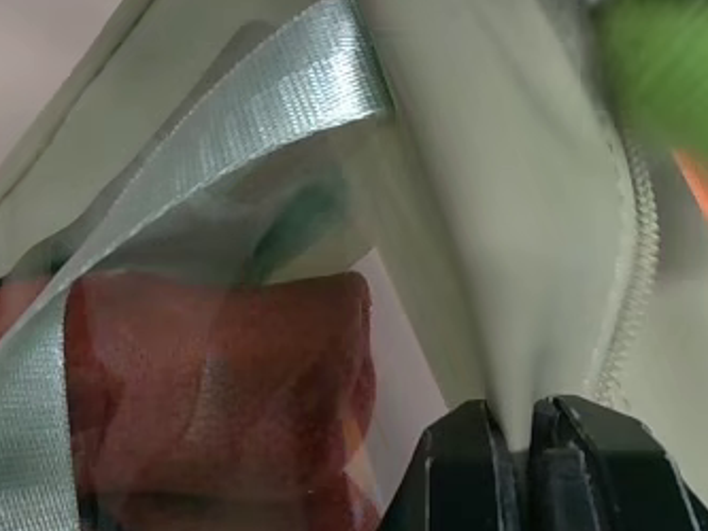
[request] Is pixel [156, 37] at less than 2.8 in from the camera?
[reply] Nope
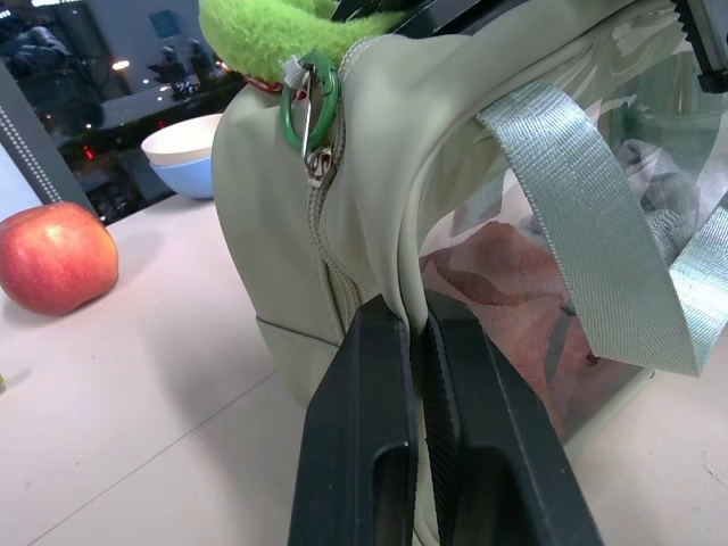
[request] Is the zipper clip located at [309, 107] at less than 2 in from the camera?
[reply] Nope
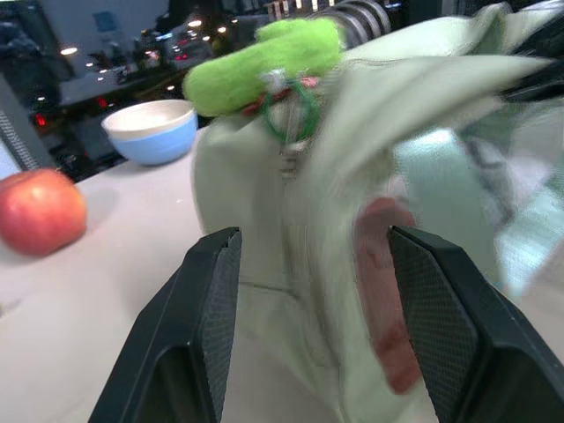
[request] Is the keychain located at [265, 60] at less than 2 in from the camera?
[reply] Nope
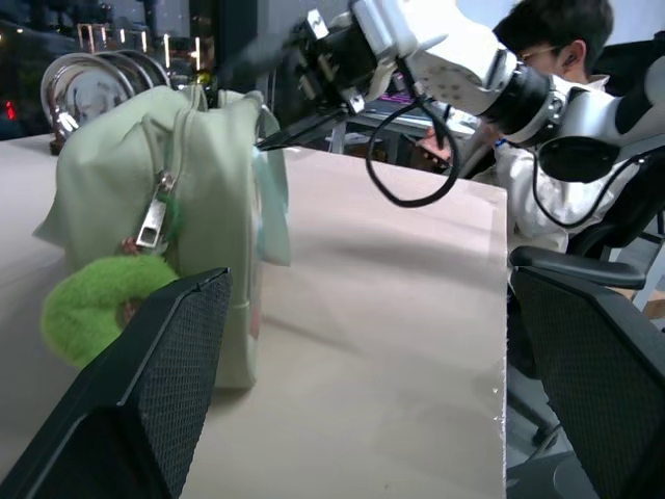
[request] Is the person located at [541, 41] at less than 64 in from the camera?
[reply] Yep
